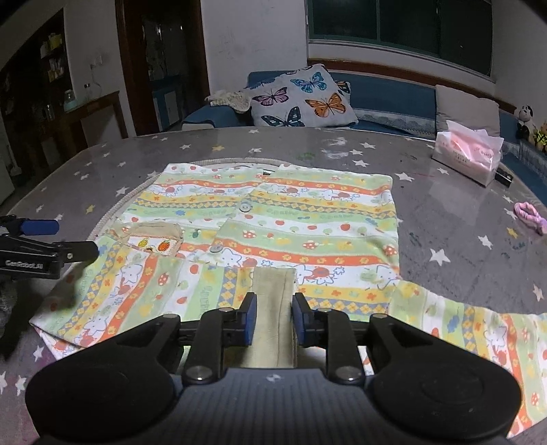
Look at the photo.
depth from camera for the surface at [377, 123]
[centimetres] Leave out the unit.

154

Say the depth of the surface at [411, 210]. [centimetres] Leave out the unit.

27

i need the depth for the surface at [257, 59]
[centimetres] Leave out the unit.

158

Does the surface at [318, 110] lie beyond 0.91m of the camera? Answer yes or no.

yes

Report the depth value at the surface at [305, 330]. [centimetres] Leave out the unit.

9

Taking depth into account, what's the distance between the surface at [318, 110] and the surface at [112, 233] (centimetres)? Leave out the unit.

137

